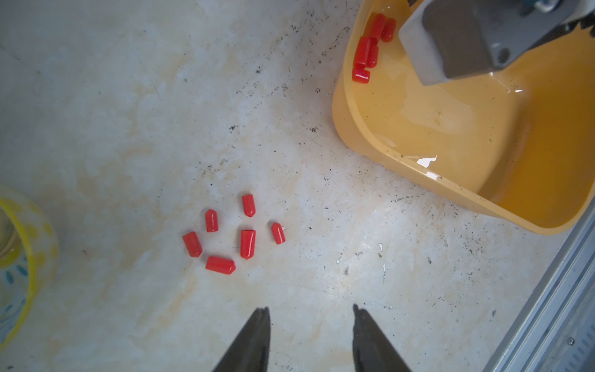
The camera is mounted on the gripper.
Query: The bench at (129, 112) is how far from the camera?
Result: 0.164 m
Query: Looking at this photo, what's the depth of the point at (223, 118)?
Result: 0.177 m
Query: Q: distance between the point at (223, 118) and the bench at (129, 112)?
Result: 0.071 m
Query: From the camera's viewpoint, is the point at (210, 65) closer in than the point at (521, 339)?
Result: Yes
Query: Let me know the depth of the point at (122, 16).
Result: 0.160 m
Query: Is the point at (178, 184) in excess of 0.4 m from the lens?
Result: No
